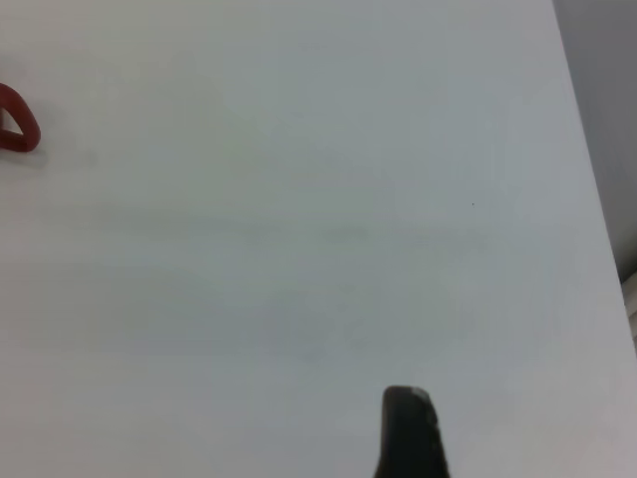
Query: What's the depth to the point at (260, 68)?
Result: Around 24.4 in.
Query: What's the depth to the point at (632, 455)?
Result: Around 19.2 in.
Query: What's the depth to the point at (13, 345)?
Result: Around 18.6 in.
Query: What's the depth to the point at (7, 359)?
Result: Around 18.4 in.
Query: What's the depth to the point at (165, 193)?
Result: Around 21.5 in.
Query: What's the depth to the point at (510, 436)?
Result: Around 19.1 in.
